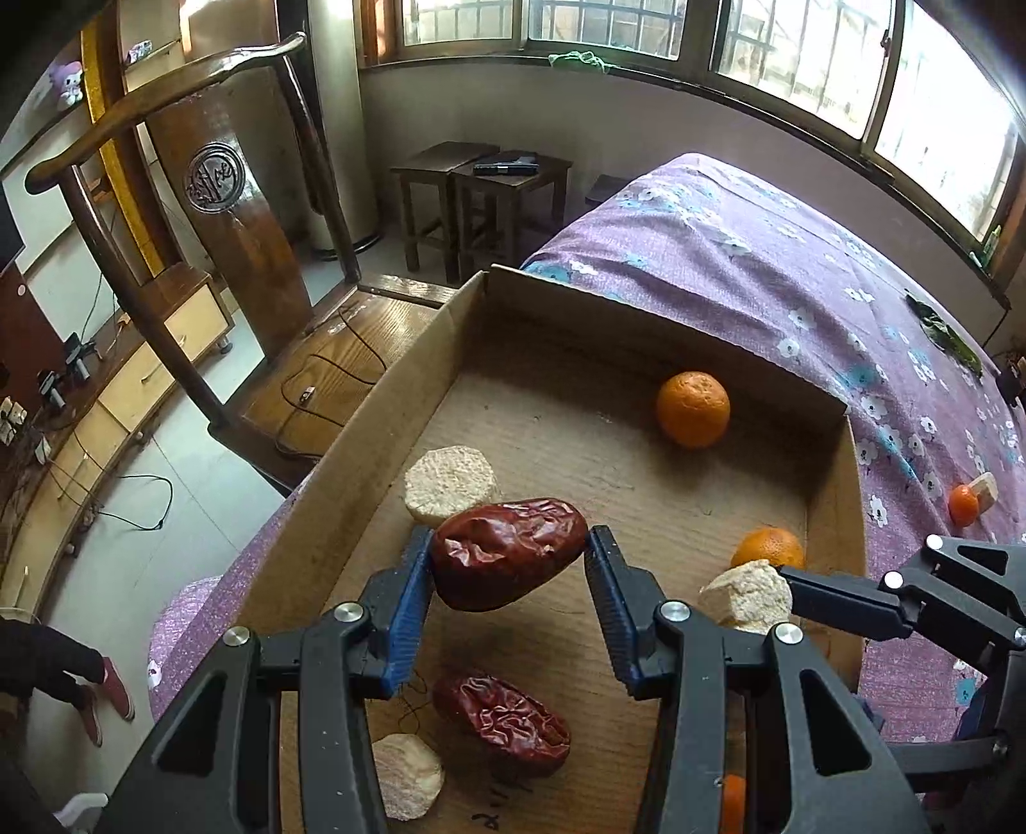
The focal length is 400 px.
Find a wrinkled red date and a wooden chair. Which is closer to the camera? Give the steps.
Wrinkled red date: at (507, 562), depth: about 9.6 cm
Wooden chair: at (238, 212), depth: about 39.0 cm
Depths: 9.6 < 39.0
Closer: wrinkled red date
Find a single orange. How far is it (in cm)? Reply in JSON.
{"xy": [693, 409], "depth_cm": 15.6}
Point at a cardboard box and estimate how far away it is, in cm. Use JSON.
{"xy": [411, 378], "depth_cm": 15.6}
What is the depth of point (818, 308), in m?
0.251
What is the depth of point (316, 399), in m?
0.527
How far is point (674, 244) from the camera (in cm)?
28.9
